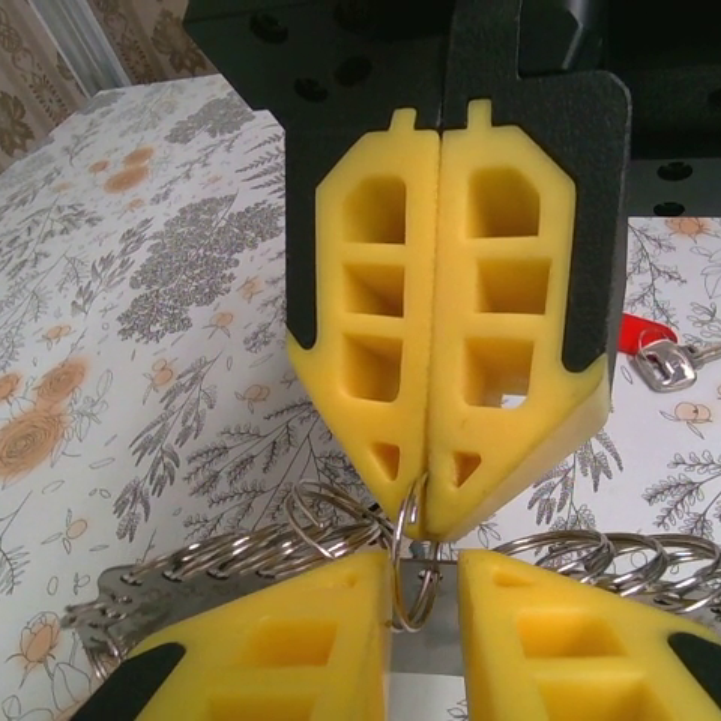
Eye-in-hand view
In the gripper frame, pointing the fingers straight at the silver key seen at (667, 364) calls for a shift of 10.8 centimeters to the right and 4.0 centimeters down.
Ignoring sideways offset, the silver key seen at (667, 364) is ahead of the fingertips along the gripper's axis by 15.9 centimeters.
